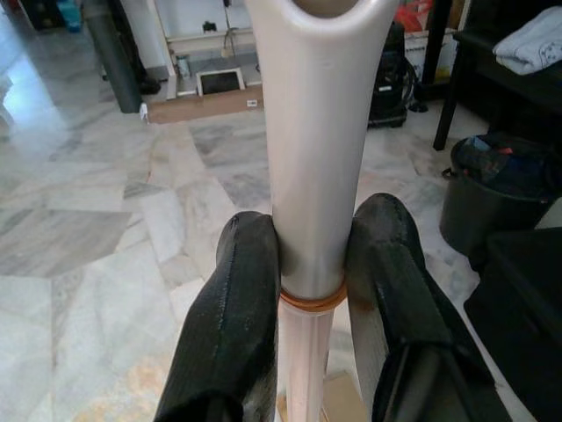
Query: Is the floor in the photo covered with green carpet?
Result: No, it isn't.
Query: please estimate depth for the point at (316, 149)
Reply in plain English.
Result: Seen from the camera, the point at (316, 149) lies at a depth of 7.1 cm.
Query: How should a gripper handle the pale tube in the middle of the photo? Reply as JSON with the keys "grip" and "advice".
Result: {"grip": "pinch from both sides", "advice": "Hold it firmly enough that the smooth surface does not slip, and keep it steady while moving."}
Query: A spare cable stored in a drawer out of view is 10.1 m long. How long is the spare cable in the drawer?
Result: 10.1 m
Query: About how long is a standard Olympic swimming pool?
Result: 50 metres
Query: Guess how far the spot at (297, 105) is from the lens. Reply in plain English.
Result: The range from the camera to the spot at (297, 105) is 6.6 cm.
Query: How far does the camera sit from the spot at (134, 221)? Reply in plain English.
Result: In this image, the depth of the spot at (134, 221) is roughly 119.3 cm.
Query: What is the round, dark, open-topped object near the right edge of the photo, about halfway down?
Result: A black bin
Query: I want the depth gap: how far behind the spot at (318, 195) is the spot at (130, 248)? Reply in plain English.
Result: Compared with the spot at (318, 195), the spot at (130, 248) is farther from the lens by 102.3 cm.
